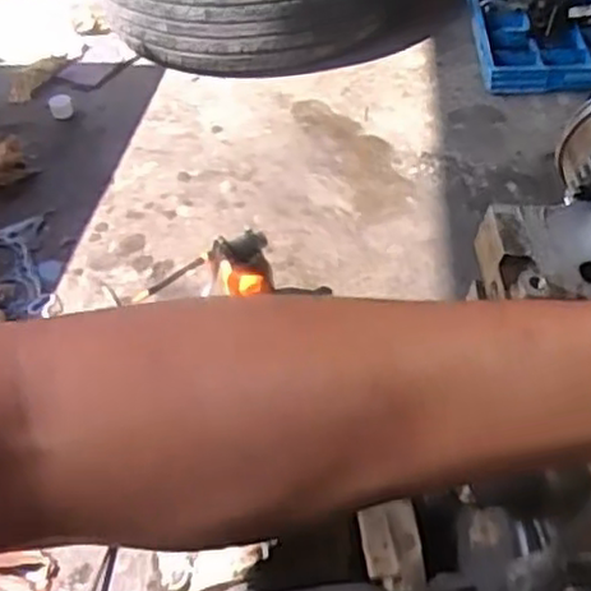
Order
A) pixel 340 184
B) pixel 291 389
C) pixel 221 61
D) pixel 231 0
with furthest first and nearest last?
pixel 221 61 > pixel 231 0 > pixel 340 184 > pixel 291 389

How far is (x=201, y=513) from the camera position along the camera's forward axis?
27.6 cm

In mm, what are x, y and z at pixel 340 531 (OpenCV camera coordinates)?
(32, 166, 603)

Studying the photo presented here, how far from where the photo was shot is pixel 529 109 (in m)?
1.352

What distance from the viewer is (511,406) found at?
0.263 metres

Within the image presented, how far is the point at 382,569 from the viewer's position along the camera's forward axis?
1.886ft

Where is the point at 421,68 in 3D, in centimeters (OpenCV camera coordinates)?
(24.0, -43.2, 149.9)

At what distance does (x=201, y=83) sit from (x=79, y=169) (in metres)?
0.303

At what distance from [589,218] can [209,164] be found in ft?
3.284

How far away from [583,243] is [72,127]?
1208 mm

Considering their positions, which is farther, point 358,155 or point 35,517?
point 358,155

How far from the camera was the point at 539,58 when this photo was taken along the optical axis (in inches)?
55.86

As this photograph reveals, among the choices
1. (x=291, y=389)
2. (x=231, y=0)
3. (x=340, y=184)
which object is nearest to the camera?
(x=291, y=389)

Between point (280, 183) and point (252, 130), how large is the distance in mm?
188

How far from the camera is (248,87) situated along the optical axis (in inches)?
60.44

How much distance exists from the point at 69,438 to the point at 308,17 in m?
1.280

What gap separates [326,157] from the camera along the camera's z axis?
128.4 centimetres

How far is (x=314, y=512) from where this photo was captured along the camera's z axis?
0.280 m

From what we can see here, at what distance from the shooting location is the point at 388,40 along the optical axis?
1.530m

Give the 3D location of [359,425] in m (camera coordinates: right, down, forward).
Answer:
(0.020, 0.040, 0.263)

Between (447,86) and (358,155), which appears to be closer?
(358,155)

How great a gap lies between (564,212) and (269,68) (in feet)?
3.972

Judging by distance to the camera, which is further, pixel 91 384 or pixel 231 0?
pixel 231 0
